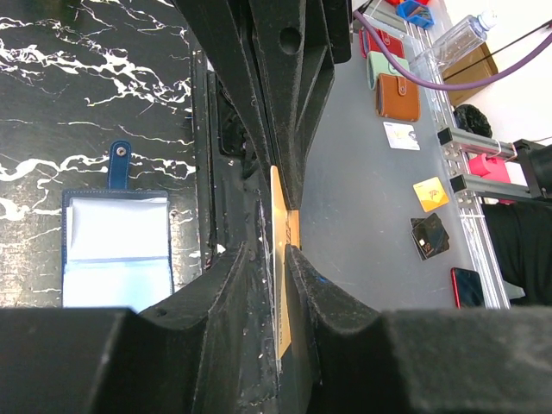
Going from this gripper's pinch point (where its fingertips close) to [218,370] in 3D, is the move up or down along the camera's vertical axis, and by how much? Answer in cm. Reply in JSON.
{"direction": "down", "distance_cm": 2.0}

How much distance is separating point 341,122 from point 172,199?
1.079 ft

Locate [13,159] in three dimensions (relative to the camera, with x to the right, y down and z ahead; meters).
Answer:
(-0.252, -0.049, 0.328)

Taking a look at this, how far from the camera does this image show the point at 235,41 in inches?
4.99

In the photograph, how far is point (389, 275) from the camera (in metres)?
0.519

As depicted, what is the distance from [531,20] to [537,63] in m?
0.269

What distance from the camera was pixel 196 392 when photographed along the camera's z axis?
0.216ft

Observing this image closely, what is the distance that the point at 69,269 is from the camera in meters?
0.314

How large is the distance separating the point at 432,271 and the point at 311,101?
0.495 meters

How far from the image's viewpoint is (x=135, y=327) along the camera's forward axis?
0.127 ft

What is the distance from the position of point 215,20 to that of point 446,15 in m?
2.973

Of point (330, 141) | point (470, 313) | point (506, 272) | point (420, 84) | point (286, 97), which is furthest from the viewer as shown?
point (506, 272)

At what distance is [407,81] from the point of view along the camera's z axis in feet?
2.152

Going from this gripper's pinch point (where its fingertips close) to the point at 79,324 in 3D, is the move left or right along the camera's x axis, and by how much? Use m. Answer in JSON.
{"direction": "left", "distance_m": 0.017}

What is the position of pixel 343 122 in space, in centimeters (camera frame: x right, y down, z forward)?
(12.7, -14.9, 57.9)

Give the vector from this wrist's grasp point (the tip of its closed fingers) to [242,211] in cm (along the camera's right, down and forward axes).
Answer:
(-3.3, -1.6, 28.5)

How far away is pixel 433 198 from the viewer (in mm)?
635

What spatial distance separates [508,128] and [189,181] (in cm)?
226.0

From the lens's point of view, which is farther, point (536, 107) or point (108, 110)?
point (536, 107)

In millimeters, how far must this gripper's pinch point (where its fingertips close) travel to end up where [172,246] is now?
252

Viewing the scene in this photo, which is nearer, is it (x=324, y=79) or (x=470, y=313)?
(x=470, y=313)

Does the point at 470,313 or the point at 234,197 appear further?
the point at 234,197

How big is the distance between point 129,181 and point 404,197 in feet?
1.484

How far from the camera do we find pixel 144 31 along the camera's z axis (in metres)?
0.446

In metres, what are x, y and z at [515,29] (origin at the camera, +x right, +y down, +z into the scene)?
(1.478, -1.083, 2.010)

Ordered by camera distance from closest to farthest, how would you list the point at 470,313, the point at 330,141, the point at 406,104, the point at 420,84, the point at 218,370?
the point at 470,313 → the point at 218,370 → the point at 420,84 → the point at 330,141 → the point at 406,104

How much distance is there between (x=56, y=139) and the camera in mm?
353
